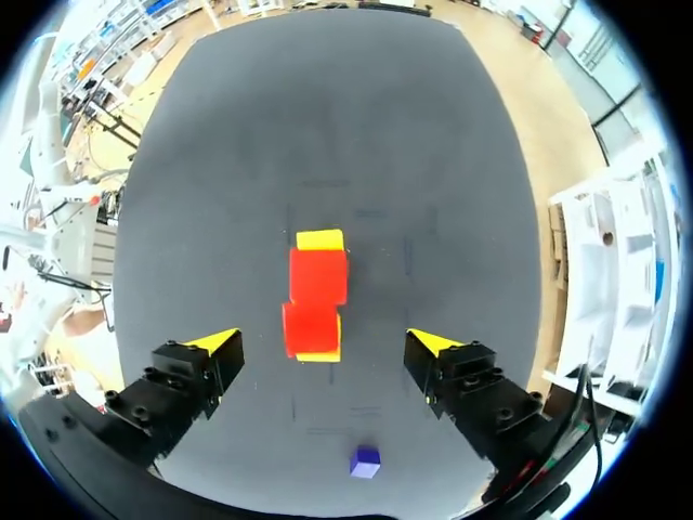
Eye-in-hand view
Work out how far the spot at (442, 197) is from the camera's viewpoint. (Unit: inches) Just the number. 10
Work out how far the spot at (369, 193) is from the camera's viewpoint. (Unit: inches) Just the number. 10
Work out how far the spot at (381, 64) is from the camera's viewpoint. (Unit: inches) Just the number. 11
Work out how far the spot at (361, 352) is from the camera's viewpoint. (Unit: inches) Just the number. 9
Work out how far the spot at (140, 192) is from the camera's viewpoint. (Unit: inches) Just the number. 11
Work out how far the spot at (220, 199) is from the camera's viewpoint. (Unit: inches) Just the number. 10
